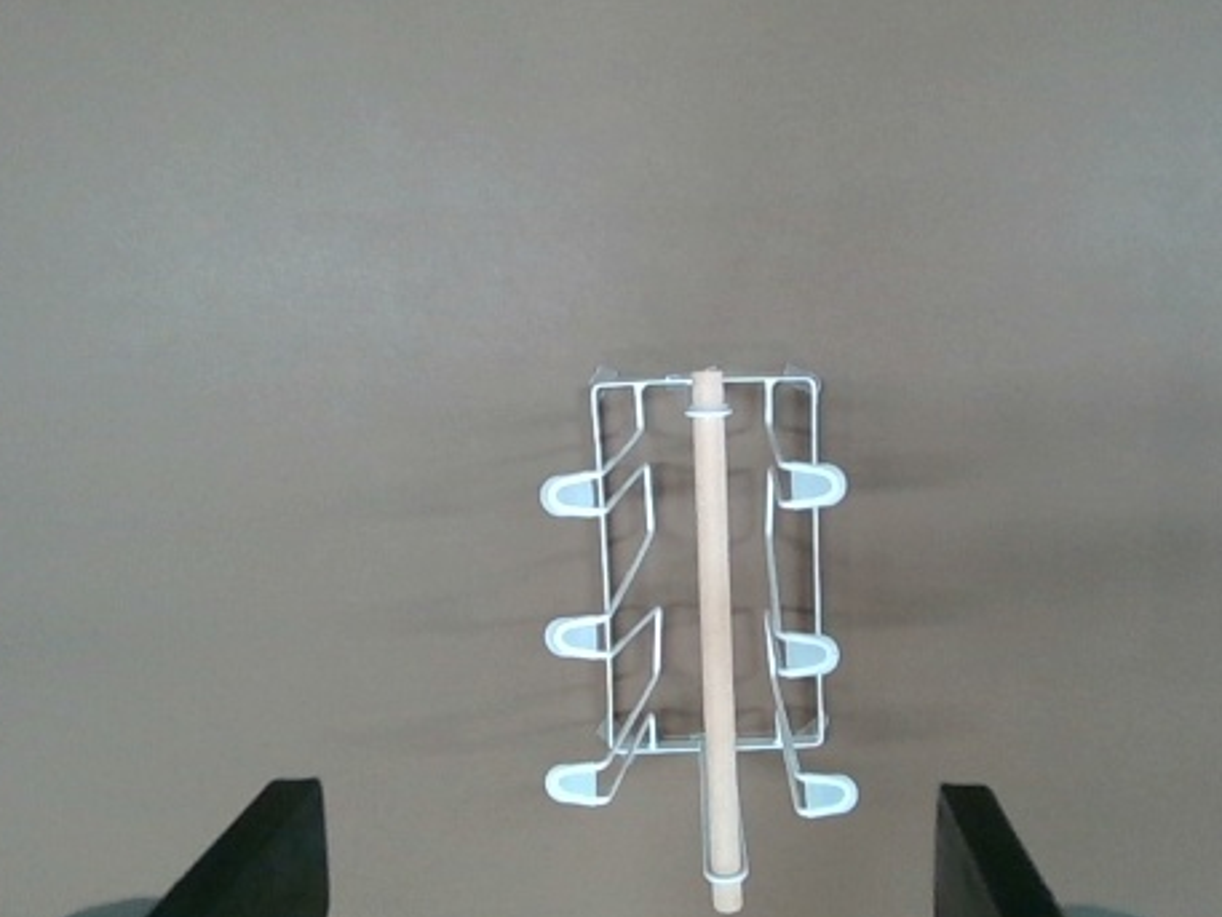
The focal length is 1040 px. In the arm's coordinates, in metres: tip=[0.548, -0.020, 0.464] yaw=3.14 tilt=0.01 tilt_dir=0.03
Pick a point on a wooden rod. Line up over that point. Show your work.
Wooden rod: pixel (707, 383)
Where the gripper would land: (685, 490)
Offset right in the image ≈ 0.014 m
Offset up in the image ≈ 0.068 m
Image right, in the arm's axes = (cos(yaw), sin(yaw)) = (cos(3.14), sin(3.14)) = (-1.000, 0.002)
Image up, in the arm's axes = (-sin(yaw), cos(yaw)) = (-0.002, -1.000)
Move = offset right × image right + offset up × image up = 0.014 × (-1.000, 0.002) + 0.068 × (-0.002, -1.000) = (-0.014, -0.068) m
Goal = tip + move = (0.548, -0.020) + (-0.014, -0.068) = (0.534, -0.088) m
Distance to move = √((-0.014)² + (-0.068)²) = 0.069 m
Already lined up (within 0.02 m)? 0.069 ≥ 0.02, so no
